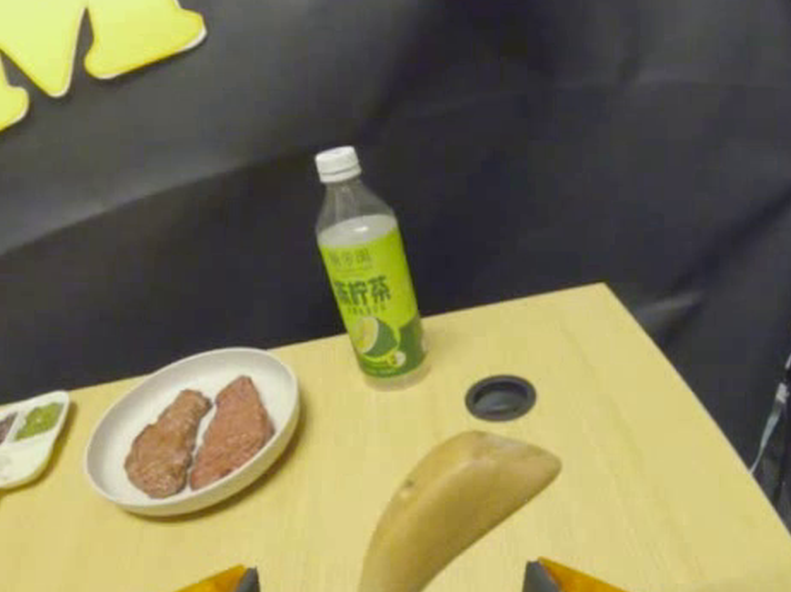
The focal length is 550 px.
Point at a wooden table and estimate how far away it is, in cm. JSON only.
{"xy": [637, 488], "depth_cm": 29.5}
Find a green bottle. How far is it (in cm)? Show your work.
Location: (372, 274)
Endpoints: (327, 276), (405, 252)
Size in pixels = √((405 − 327)² + (276 − 252)²) = 82 px
Physical size ≈ 6.1 cm
Depth = focal length × physical size / size in pixels = 550 × 6.1 / 82 = 40.9 cm
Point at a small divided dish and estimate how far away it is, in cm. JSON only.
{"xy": [7, 445], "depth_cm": 50.3}
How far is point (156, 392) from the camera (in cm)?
51.0
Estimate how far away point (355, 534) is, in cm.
32.6
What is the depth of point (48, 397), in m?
0.57
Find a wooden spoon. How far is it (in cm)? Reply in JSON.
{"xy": [432, 522], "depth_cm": 11.9}
